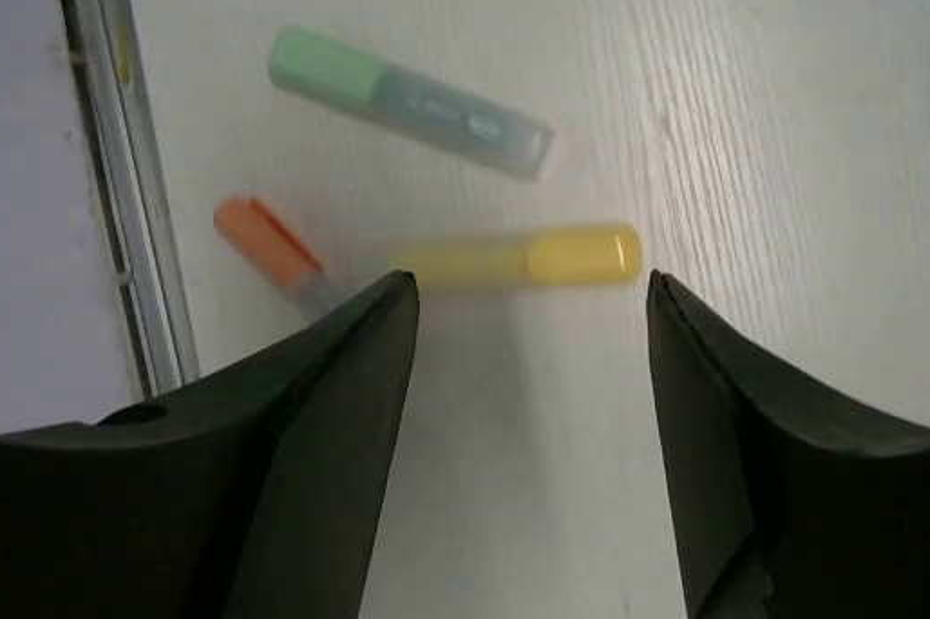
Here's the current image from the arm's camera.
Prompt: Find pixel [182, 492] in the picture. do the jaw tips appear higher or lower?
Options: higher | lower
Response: higher

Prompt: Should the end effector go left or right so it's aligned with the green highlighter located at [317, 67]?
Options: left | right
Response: left

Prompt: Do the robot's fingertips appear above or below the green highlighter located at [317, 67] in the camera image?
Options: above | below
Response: below

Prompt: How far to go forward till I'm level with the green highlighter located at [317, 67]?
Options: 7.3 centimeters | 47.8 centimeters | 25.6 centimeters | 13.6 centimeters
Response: 13.6 centimeters

